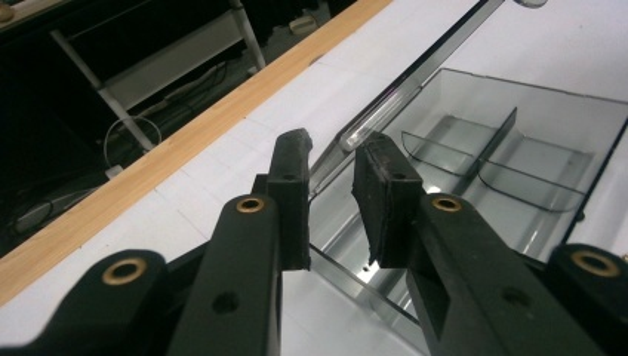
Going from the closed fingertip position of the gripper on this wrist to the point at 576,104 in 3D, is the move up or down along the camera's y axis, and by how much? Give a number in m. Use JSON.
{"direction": "up", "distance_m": 0.043}

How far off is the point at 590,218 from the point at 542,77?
152 millimetres

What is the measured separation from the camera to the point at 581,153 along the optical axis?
22.4 cm

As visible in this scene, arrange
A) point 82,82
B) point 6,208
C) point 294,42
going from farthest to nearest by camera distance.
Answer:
point 294,42 → point 6,208 → point 82,82

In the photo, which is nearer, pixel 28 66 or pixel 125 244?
pixel 125 244

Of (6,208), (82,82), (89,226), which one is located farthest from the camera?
(6,208)

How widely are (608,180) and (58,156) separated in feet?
5.64

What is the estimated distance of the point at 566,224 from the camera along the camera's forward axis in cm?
19.4

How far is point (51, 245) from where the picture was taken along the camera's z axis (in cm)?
32.6

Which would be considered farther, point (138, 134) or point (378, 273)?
point (138, 134)

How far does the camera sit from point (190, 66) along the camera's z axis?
5.216 feet

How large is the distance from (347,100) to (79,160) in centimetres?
150.0

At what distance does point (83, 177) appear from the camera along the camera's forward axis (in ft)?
4.80

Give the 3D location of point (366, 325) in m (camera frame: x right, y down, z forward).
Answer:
(0.030, 0.084, 0.185)

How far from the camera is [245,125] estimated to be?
0.35 metres

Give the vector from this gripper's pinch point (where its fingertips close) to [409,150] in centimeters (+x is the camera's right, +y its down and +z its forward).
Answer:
(7.1, -1.8, 14.9)

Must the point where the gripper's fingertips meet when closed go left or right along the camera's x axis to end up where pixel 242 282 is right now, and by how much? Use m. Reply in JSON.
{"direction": "left", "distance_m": 0.017}

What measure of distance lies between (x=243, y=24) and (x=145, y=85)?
1.861 ft

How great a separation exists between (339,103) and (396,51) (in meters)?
0.11

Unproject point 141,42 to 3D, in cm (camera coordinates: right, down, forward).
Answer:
(-75.9, -59.7, 139.8)

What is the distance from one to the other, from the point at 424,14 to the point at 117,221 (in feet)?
1.42

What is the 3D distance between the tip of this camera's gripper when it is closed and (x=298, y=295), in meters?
0.13

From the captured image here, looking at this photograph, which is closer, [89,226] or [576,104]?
[576,104]

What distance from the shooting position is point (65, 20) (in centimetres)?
78.4

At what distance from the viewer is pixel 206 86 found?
1.92m

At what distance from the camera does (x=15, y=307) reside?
0.26 meters

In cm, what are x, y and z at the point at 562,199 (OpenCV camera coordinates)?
(15.9, 1.3, 20.5)
